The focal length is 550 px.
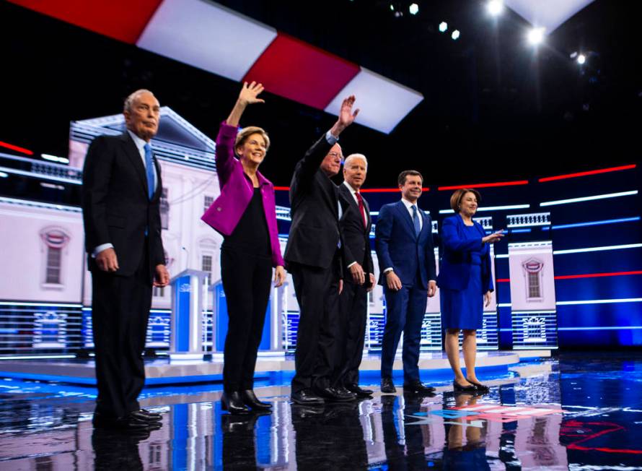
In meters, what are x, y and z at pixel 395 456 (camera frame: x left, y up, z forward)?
(-0.20, -0.60, 1.48)

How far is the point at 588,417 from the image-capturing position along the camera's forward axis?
7.21ft

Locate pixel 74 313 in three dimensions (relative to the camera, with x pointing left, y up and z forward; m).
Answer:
(3.64, -1.14, 8.07)

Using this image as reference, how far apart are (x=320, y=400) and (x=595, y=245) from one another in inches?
375

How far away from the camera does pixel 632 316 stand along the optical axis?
391 inches

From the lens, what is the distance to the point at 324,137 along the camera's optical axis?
103 inches

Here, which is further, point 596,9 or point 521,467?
point 596,9

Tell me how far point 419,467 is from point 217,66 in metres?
7.46

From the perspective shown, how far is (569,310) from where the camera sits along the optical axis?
1062 centimetres

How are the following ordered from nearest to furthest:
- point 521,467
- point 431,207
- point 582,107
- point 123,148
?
point 521,467 → point 123,148 → point 582,107 → point 431,207

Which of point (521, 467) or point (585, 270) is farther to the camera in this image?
point (585, 270)

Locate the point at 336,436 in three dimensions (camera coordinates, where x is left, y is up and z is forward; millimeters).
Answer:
(-51, -662, 1802)

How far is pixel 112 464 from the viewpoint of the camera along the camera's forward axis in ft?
4.69

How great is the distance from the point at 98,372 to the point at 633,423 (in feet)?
6.43

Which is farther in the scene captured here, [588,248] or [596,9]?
[588,248]

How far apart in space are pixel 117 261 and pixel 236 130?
2.51ft

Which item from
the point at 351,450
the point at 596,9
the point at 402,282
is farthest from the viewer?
the point at 596,9

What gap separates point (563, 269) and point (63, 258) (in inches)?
355

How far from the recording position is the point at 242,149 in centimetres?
261

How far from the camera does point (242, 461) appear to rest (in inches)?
57.1

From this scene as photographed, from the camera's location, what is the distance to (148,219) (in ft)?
7.09

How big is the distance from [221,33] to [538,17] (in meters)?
4.50

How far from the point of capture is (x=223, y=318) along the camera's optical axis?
22.5 ft
